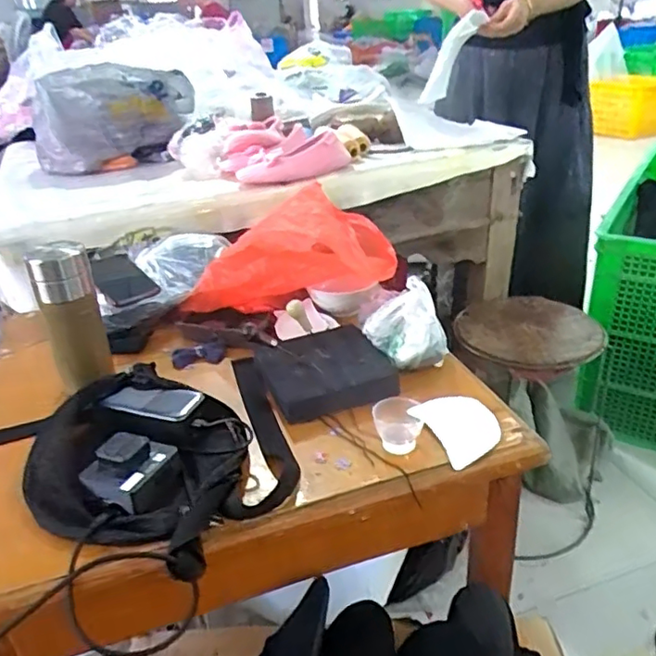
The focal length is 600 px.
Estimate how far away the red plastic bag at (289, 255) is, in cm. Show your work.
Endpoints: (181, 309), (396, 254)
Physical size ≈ 33.3 cm
Size in pixels = √((396 − 181)² + (309 − 254)²) = 222 px
Distance from the camera = focal length × physical size ÷ size in pixels = 600 × 33.3 ÷ 222 = 90.0 cm
